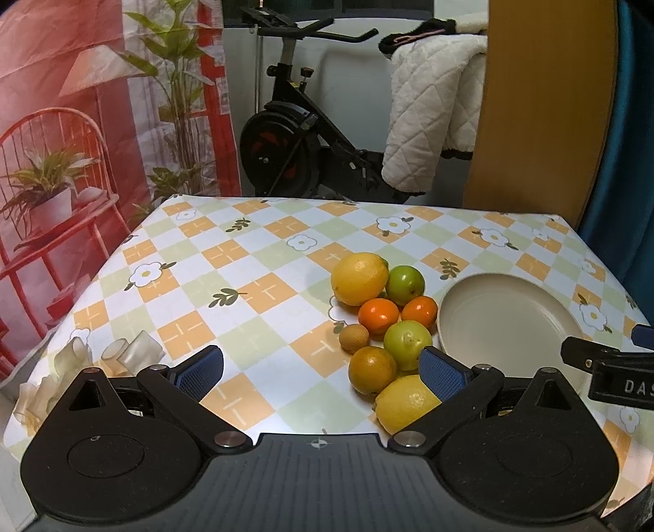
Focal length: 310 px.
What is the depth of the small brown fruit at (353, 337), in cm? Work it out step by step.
Real span ≈ 3.0 cm
Edge pixels: (340, 345), (367, 330)
Apparent span = √((367 − 340)² + (345 − 330)²) = 31 px
Distance from the camera = focal length × real span / apparent span = 310 × 3.0 / 31 = 30.0 cm
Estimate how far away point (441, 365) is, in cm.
11.4
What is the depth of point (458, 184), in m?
1.129
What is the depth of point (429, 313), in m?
0.303
